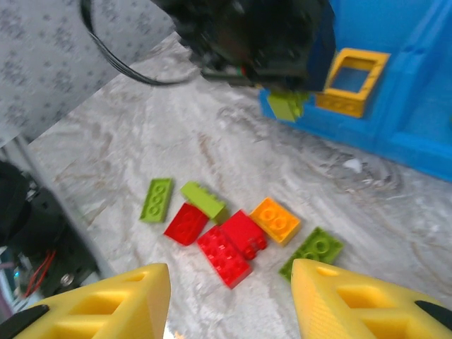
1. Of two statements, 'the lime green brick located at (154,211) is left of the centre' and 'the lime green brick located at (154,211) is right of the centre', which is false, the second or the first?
The second
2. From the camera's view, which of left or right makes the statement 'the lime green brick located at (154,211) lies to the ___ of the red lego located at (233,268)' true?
Left
